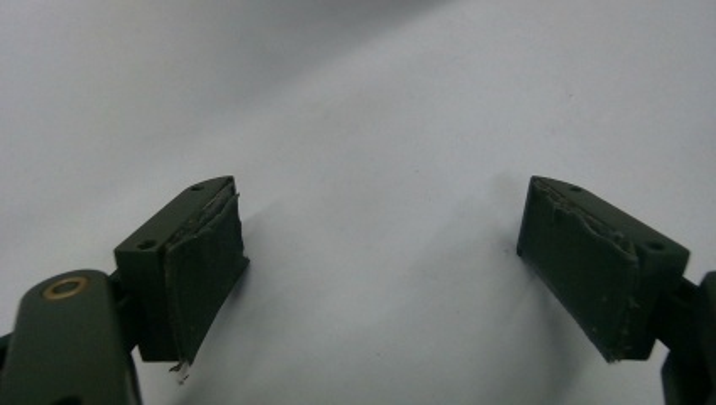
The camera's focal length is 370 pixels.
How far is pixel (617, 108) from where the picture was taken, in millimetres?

That's 126 millimetres.

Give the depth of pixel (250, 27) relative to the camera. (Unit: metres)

Pixel (250, 27) sits about 0.143 metres away.

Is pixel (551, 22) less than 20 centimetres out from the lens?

Yes.

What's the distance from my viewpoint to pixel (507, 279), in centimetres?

About 10.0 centimetres from the camera.

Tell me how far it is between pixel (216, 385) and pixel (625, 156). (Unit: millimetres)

Estimated: 138 millimetres.

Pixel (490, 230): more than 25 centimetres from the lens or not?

No.

